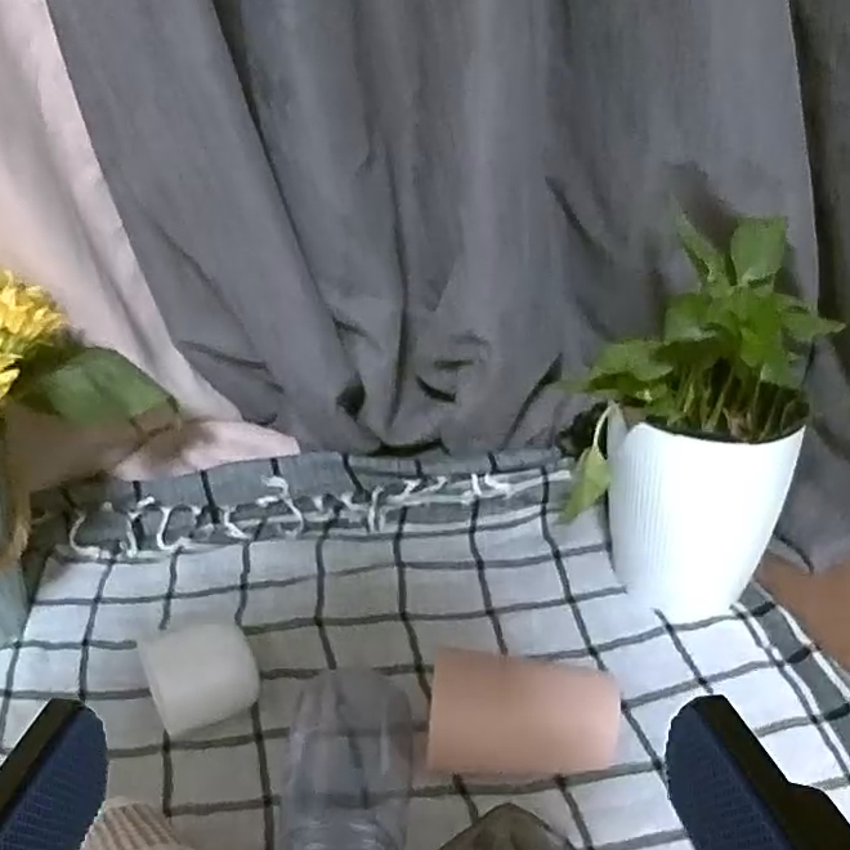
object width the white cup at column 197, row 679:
6.9 centimetres
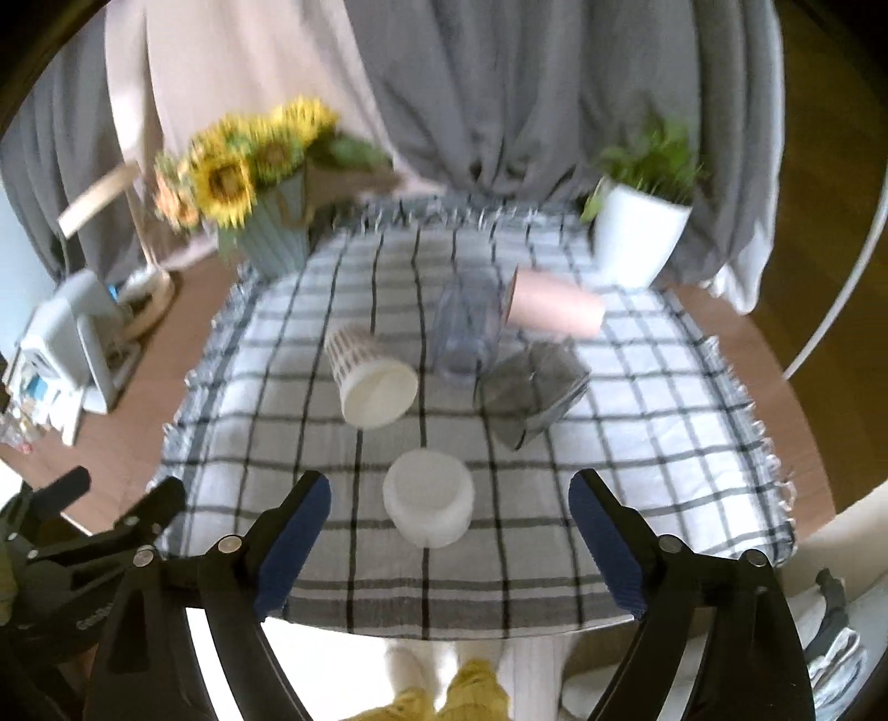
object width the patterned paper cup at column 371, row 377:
6.4 centimetres
